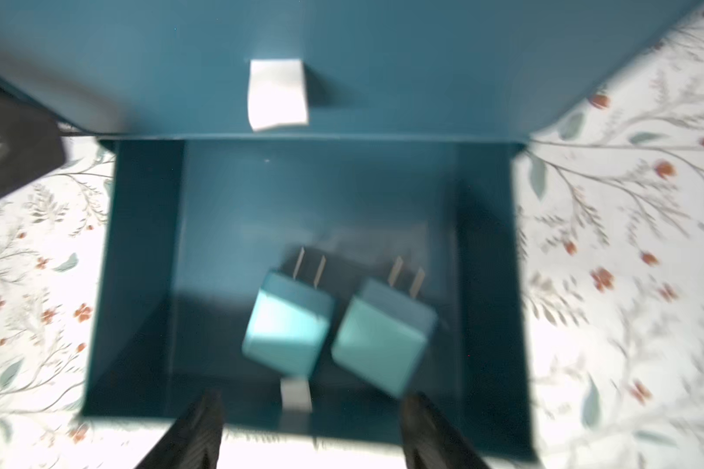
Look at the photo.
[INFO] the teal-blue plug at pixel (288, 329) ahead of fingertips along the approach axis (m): 0.06
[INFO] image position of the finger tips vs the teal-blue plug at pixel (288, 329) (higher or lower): lower
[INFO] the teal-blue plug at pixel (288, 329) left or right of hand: left
